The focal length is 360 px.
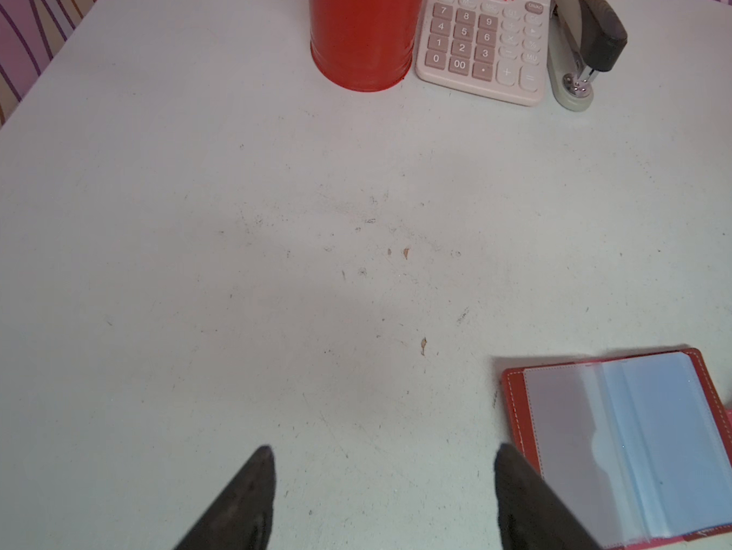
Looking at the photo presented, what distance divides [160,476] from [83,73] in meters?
0.285

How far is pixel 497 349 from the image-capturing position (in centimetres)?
24.6

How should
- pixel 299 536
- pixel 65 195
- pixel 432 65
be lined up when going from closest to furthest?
1. pixel 299 536
2. pixel 65 195
3. pixel 432 65

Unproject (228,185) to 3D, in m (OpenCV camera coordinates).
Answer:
(-0.100, -0.062, 0.270)

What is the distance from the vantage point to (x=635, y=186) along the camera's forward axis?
30.1 cm

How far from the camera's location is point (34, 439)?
8.30 inches

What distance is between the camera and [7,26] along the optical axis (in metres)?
0.306

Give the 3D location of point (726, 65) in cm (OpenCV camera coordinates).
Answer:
(39.5, -21.5, 36.8)

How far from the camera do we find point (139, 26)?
312 mm

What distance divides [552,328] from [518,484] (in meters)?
0.201

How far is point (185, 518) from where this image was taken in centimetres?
20.4

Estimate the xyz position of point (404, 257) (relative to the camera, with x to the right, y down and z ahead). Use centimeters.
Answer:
(2.8, -1.2, 26.2)

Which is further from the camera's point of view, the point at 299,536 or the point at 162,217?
the point at 162,217

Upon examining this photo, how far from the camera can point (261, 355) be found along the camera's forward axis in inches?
9.18

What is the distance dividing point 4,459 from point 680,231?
0.479 metres

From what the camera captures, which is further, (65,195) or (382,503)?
(65,195)

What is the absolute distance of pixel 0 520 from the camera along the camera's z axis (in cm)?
19.9

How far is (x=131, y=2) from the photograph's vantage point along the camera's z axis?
32.0 centimetres

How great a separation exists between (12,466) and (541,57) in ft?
1.510

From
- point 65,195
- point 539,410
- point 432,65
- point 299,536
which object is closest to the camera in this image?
point 299,536

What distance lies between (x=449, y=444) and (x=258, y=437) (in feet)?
0.375

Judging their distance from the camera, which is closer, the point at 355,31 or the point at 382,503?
the point at 382,503

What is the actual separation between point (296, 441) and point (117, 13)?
35.9 cm
